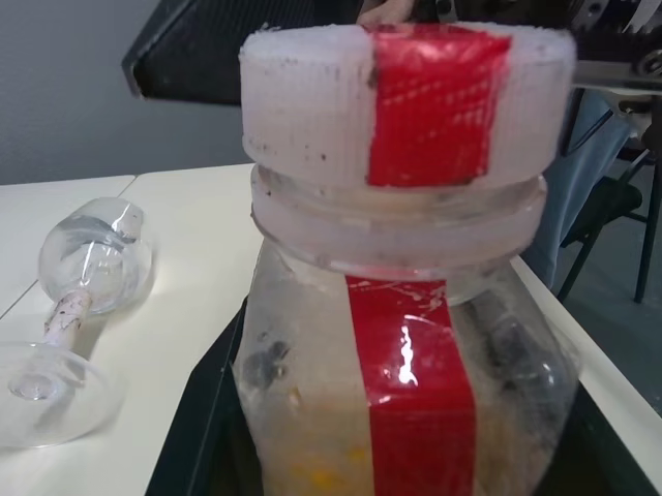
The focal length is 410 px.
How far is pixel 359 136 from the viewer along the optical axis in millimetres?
62

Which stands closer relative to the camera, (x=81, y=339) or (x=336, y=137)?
(x=336, y=137)

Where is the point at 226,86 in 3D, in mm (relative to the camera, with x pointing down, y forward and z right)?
(-27, 63, -17)

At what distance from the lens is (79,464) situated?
0.199 meters

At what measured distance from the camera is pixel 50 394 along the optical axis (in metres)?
0.204

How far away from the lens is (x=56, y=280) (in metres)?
0.258

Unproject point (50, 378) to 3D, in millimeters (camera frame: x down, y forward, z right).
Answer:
(62, 200, -140)

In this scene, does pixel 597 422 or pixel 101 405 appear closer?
pixel 597 422

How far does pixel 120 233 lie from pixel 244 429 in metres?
0.272

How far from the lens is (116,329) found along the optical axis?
283mm

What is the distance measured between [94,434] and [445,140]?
0.236 m

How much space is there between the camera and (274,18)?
0.066 meters

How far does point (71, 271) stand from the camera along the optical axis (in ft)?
0.858

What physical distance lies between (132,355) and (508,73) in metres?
0.270

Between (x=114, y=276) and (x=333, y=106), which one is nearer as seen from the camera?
(x=333, y=106)

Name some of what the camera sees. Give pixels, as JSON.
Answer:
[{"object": "wine glass", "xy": [72, 300]}]

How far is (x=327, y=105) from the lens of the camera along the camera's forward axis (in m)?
0.060

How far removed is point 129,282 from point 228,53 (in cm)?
26.1
